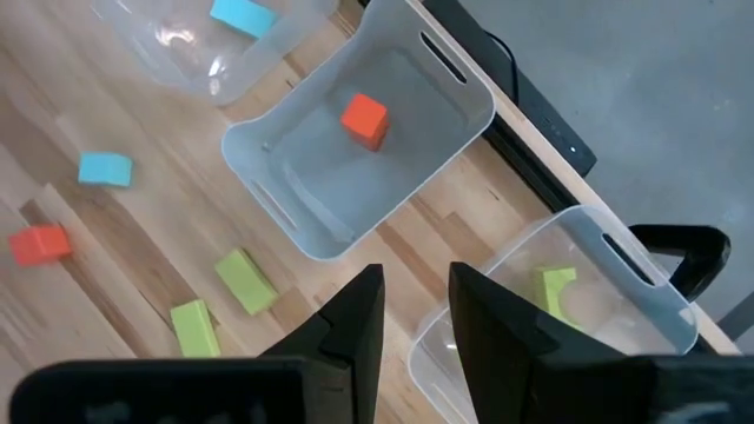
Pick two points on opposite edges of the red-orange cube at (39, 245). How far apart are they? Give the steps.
Real span ≈ 3.6 cm
Edges: (35, 226), (44, 262)
Span in pixels = sqrt((44 - 35)^2 + (262 - 226)^2) = 37 px
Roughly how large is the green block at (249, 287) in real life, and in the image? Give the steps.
Real span ≈ 6.6 cm
Edges: (226, 256), (266, 308)
Span in pixels = sqrt((266 - 226)^2 + (308 - 256)^2) = 66 px
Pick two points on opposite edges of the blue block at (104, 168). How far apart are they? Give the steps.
Real span ≈ 3.2 cm
Edges: (104, 184), (106, 152)
Span in pixels = sqrt((106 - 104)^2 + (184 - 152)^2) = 32 px
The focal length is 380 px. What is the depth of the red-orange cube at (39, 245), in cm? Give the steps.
Depth = focal length * real span / span in pixels = 380 * 3.6 / 37 = 37.0 cm
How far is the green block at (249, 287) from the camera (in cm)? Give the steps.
Depth = focal length * real span / span in pixels = 380 * 6.6 / 66 = 38.0 cm
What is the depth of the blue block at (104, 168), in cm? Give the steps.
Depth = focal length * real span / span in pixels = 380 * 3.2 / 32 = 38.0 cm
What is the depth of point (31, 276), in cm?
39.8
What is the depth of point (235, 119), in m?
0.40
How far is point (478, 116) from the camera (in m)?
0.34
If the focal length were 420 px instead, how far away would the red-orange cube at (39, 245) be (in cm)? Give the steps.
Depth = focal length * real span / span in pixels = 420 * 3.6 / 37 = 40.9 cm
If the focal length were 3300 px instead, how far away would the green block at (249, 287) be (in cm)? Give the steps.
Depth = focal length * real span / span in pixels = 3300 * 6.6 / 66 = 330.0 cm
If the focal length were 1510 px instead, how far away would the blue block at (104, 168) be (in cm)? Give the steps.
Depth = focal length * real span / span in pixels = 1510 * 3.2 / 32 = 151.0 cm
